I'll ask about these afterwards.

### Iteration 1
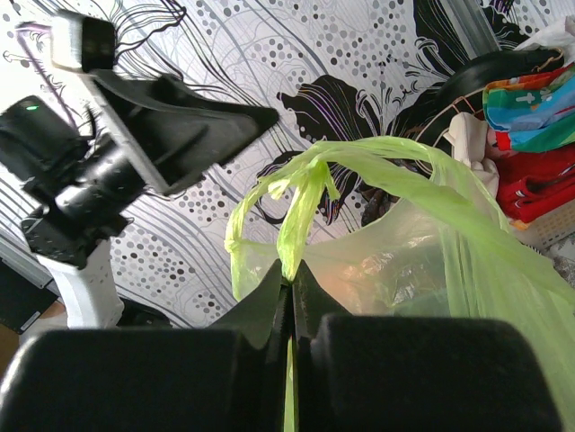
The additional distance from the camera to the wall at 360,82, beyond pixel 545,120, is 0.219m.

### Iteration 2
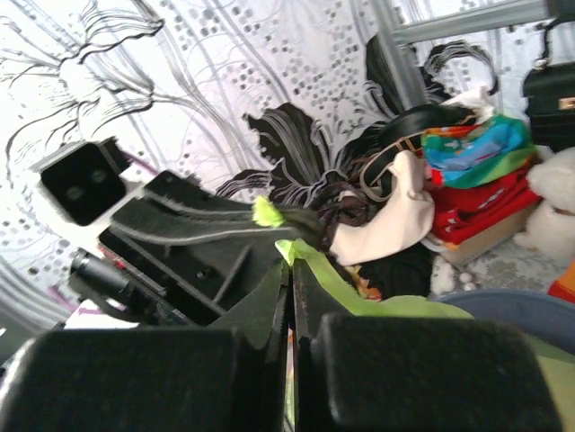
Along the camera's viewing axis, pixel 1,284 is 0.696m out.
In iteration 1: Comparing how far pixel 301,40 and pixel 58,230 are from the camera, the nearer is pixel 58,230.
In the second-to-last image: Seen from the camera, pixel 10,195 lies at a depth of 0.715m.

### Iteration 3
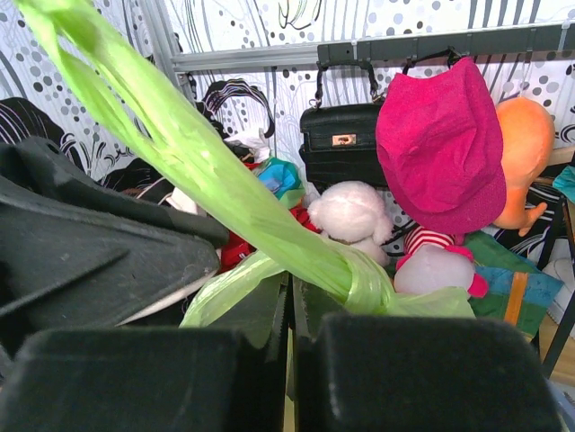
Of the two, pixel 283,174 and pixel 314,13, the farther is pixel 283,174.
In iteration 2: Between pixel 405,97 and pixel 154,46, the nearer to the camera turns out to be pixel 154,46.
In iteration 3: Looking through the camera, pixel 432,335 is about 0.033m away.
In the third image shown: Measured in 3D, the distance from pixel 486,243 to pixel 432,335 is 0.655m.
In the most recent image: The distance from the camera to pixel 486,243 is 0.600m.
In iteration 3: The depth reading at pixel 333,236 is 0.630m.
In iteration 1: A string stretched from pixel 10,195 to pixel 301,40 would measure 0.684m.
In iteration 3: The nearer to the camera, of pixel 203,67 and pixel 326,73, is pixel 326,73.
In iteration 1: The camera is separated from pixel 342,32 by 0.727m.
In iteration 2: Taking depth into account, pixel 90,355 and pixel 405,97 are 1.018m apart.
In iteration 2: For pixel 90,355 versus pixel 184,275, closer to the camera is pixel 90,355.
